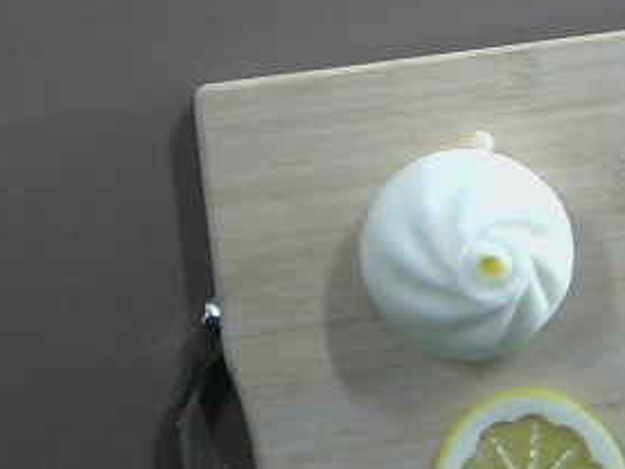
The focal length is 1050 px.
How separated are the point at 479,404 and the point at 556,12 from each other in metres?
0.12

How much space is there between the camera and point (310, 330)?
30.9 centimetres

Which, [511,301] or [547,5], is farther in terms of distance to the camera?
[547,5]

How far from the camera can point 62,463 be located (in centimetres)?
32.2

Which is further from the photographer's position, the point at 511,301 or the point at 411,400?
the point at 411,400

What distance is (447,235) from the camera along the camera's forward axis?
276 millimetres

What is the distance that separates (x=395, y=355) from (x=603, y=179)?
0.08m

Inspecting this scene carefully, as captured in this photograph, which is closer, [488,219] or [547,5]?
[488,219]

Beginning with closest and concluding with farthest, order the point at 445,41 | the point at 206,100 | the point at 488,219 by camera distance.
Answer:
the point at 488,219, the point at 206,100, the point at 445,41

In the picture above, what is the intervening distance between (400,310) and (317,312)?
32 mm

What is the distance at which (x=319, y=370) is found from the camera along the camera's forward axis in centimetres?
31.1

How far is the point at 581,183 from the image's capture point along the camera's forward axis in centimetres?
31.3

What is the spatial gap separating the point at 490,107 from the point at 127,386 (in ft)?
0.45

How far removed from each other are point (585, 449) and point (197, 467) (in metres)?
0.12

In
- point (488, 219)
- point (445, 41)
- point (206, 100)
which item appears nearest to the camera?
point (488, 219)

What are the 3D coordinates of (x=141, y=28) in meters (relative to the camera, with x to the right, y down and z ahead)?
(-0.052, -0.062, 0.311)

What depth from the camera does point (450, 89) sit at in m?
0.31

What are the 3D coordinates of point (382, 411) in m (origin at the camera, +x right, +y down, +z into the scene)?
(0.020, 0.051, 0.314)

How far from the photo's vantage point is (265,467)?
1.026 ft

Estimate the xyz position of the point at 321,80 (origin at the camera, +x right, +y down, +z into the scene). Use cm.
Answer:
(0.3, -4.5, 30.2)

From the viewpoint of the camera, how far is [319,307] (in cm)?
30.9

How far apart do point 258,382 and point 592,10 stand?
6.05 inches

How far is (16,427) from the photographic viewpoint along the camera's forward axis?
1.049 ft
